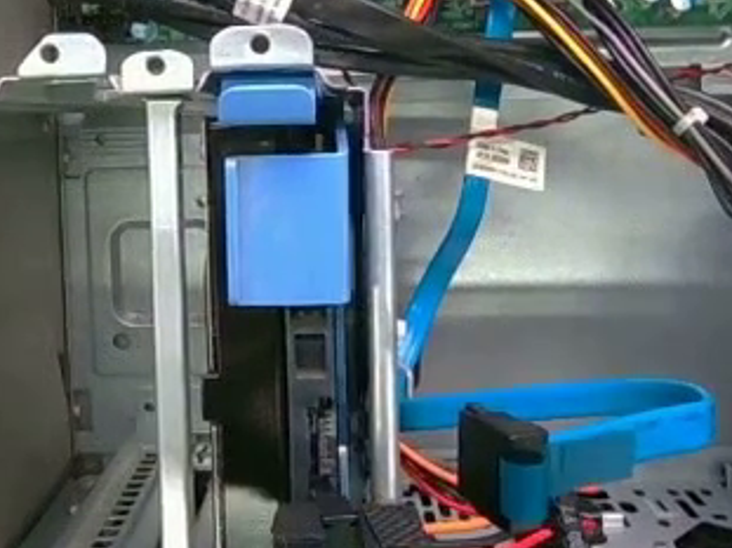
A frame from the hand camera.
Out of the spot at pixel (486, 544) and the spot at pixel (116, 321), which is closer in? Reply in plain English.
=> The closer one is the spot at pixel (486, 544).
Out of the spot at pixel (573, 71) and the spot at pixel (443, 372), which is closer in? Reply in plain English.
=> The closer one is the spot at pixel (573, 71).
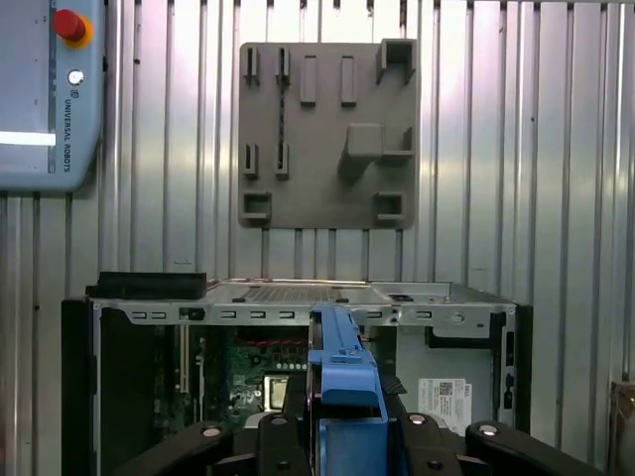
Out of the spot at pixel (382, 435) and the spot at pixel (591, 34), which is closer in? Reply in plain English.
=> The closer one is the spot at pixel (382, 435).
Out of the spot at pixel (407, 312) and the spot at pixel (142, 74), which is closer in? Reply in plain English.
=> The closer one is the spot at pixel (407, 312).
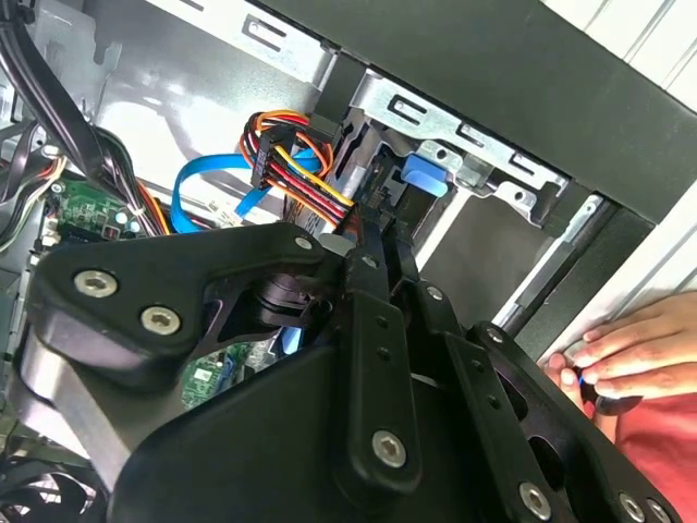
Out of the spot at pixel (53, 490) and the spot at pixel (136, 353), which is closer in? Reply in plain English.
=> The closer one is the spot at pixel (136, 353).
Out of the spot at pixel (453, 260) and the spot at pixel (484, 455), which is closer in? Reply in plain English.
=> The closer one is the spot at pixel (484, 455).
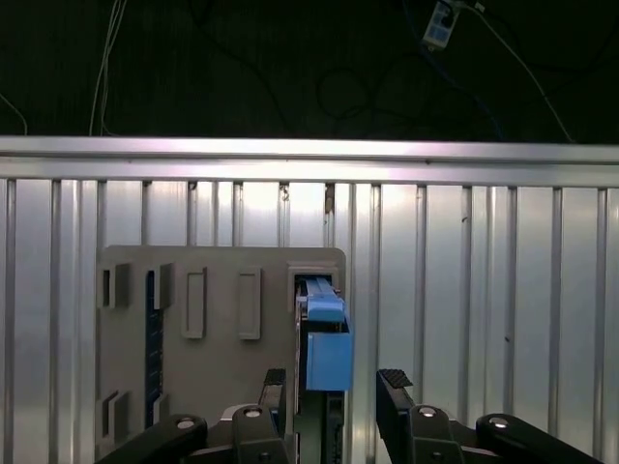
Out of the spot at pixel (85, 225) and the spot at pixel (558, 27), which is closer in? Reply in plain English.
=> The closer one is the spot at pixel (85, 225).
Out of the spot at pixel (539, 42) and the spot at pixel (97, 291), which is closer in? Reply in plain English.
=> The closer one is the spot at pixel (97, 291).
